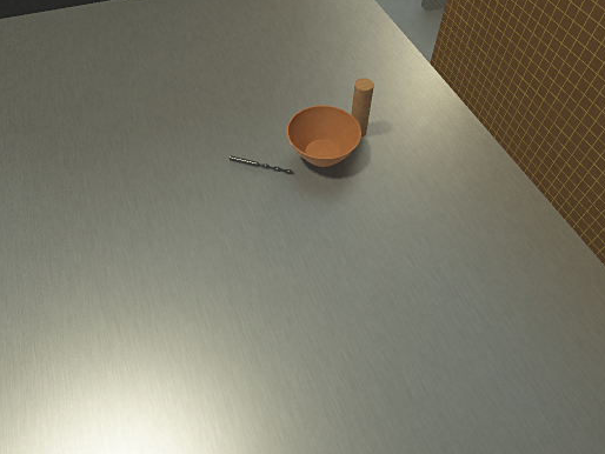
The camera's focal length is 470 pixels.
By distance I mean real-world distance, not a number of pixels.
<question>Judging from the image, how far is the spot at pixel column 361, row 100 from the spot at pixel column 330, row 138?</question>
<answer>3 inches.</answer>
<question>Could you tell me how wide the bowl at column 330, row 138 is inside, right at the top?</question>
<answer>3 inches.</answer>
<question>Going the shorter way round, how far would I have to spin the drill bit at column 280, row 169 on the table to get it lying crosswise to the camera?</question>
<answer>16 degrees.</answer>
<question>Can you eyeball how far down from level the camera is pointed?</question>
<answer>57 degrees.</answer>
